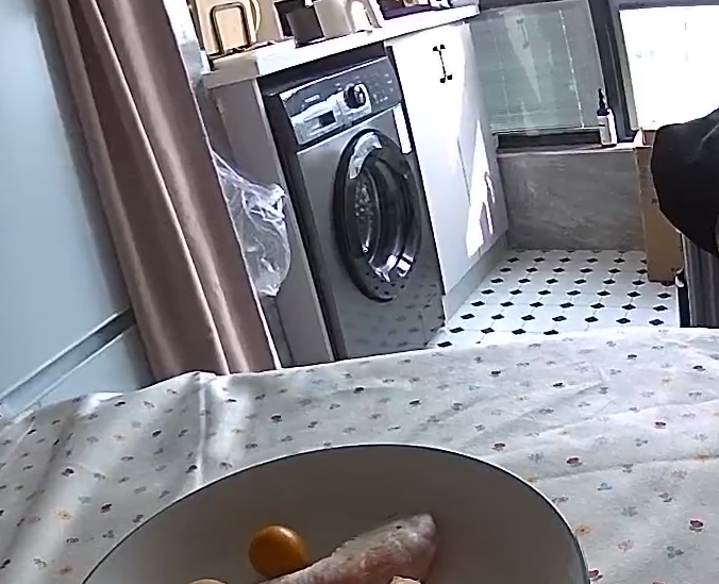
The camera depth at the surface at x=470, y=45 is 266.9 centimetres.
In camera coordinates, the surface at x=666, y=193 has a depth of 113.1 centimetres.
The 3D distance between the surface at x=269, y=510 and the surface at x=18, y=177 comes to 93.7 centimetres.
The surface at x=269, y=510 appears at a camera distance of 35.5 centimetres.
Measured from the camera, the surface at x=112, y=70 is 121.5 centimetres away.
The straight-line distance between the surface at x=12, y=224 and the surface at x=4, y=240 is 2.9 centimetres.
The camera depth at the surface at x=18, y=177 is 111.7 centimetres.
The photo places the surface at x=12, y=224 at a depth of 110.2 centimetres.
